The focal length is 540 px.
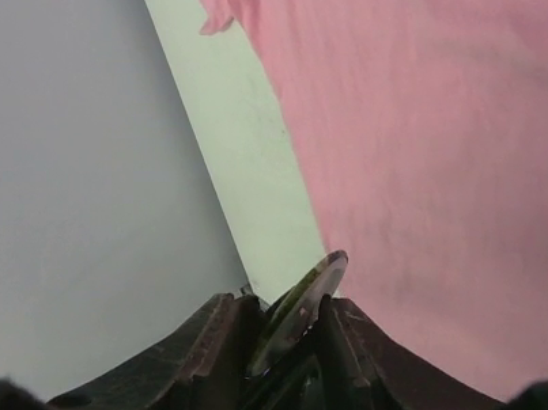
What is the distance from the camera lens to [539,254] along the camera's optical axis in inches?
10.16

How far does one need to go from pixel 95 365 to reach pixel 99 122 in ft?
1.158

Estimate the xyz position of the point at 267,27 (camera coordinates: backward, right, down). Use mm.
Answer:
(-413, -5, -137)

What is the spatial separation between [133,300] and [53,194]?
0.632ft

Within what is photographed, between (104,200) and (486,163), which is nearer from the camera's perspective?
(486,163)

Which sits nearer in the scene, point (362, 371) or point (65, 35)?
point (362, 371)

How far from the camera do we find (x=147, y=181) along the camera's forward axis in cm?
77.1

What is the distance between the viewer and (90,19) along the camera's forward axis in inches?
27.72

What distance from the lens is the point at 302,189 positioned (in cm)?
48.8

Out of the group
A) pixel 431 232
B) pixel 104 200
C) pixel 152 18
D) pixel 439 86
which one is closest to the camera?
pixel 439 86

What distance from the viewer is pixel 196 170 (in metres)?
0.800

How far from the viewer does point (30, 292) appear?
72.9 cm

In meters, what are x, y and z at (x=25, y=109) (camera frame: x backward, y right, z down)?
(-0.689, -0.320, -0.123)

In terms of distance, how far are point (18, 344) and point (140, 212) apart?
0.796 feet

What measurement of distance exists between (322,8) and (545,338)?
0.233 metres

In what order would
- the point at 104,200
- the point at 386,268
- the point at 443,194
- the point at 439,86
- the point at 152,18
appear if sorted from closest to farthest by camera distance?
1. the point at 439,86
2. the point at 443,194
3. the point at 386,268
4. the point at 152,18
5. the point at 104,200

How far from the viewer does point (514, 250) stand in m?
0.273

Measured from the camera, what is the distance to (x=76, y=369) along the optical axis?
0.773 meters

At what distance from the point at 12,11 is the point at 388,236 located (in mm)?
561

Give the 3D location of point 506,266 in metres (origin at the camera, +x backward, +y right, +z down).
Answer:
(-0.283, 0.124, 0.033)

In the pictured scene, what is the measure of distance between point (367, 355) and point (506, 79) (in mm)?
183

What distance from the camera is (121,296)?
0.783 m
